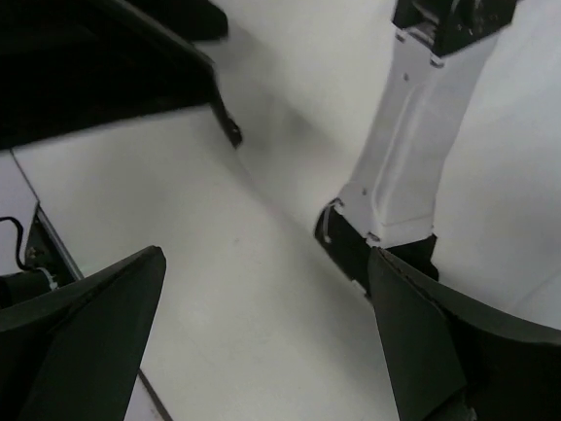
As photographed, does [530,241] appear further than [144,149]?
No

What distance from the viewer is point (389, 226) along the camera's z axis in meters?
0.173

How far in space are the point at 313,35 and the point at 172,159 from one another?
6.50 inches

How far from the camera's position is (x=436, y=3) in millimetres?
171

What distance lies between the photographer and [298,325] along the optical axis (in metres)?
0.266

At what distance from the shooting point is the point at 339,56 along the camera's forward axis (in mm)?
231

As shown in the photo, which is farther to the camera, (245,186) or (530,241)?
(245,186)

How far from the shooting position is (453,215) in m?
0.198

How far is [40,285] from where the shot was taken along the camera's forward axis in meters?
0.456

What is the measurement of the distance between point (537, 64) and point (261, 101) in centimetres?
16.5

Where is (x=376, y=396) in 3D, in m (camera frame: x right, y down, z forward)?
(0.060, 0.115, 0.233)

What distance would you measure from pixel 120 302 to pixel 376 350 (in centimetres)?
17.2

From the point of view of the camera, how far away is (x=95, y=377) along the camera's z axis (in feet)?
0.311

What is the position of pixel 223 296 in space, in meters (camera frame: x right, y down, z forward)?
(-0.047, 0.070, 0.310)

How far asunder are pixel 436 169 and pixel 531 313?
8.2 cm

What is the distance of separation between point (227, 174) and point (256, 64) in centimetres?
8.4

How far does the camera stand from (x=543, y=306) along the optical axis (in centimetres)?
17.6

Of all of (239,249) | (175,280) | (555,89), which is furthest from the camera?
(175,280)

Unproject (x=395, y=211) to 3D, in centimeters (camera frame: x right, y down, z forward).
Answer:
(5.3, 0.0, 17.6)

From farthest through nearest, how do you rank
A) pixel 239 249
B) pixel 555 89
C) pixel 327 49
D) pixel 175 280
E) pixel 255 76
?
1. pixel 175 280
2. pixel 239 249
3. pixel 255 76
4. pixel 327 49
5. pixel 555 89

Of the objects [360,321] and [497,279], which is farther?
[360,321]

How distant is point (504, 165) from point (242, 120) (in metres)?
0.176

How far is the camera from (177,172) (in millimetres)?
335
